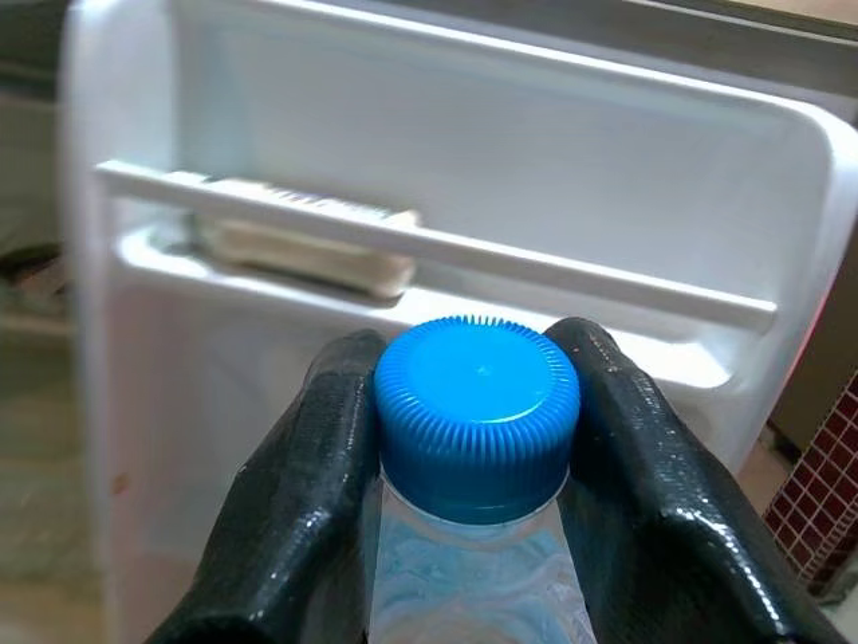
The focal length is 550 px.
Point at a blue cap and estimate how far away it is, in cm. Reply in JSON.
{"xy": [477, 396], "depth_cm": 7.1}
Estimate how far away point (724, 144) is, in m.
0.254
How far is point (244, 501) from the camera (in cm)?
6.4
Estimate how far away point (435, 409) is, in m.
0.070
